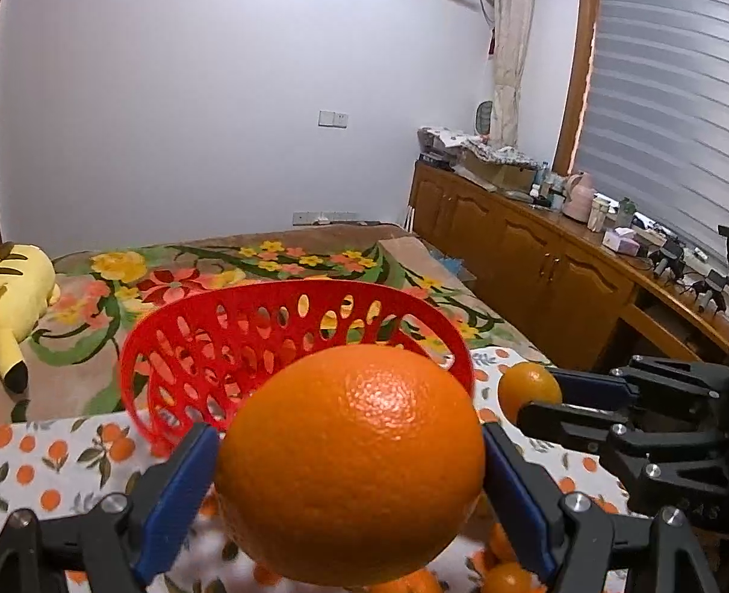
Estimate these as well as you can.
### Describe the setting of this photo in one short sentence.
It is an indoor room with a bed, wooden cabinets and a window with blinds.

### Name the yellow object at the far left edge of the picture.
A yellow plush toy

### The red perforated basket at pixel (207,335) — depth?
30.2 centimetres

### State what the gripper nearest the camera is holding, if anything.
A large orange

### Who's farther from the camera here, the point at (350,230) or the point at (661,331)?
the point at (350,230)

